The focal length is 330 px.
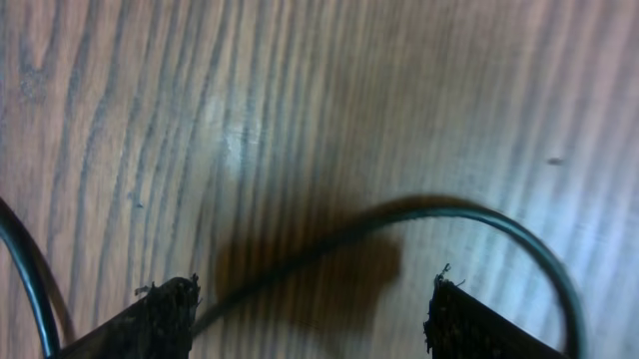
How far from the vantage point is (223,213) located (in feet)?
0.373

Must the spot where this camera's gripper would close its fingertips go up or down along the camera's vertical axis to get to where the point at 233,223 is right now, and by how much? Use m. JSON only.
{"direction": "up", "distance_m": 0.019}

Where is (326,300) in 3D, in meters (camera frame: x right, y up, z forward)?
(0.004, -0.044, 0.116)

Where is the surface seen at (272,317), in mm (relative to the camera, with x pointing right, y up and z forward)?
(-16, -51, 118)

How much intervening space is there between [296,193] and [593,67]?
104 mm

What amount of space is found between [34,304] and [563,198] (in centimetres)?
19.1

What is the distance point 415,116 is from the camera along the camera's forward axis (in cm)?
10.6

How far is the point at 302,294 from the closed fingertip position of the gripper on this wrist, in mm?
23

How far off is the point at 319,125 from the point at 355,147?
14mm

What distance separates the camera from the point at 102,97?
11.0 centimetres

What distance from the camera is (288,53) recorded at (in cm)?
10.6

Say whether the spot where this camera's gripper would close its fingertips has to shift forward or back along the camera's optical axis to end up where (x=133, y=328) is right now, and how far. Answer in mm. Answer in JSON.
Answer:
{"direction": "back", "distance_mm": 32}

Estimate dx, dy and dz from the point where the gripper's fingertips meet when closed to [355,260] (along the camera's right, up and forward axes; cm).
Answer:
(1.4, 0.6, 1.9)

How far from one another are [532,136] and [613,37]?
0.123ft

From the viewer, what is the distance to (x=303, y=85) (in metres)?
0.107

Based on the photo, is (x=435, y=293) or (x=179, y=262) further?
(x=179, y=262)

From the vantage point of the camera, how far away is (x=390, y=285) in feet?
0.375

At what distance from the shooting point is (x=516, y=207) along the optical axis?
0.109 m

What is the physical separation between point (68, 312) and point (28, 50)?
0.313 feet

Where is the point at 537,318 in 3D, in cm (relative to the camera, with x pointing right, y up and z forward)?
(7.8, -5.0, 11.3)

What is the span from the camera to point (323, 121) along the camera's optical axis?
108mm

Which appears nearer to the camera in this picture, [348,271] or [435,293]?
[435,293]

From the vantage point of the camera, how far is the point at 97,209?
0.116 meters
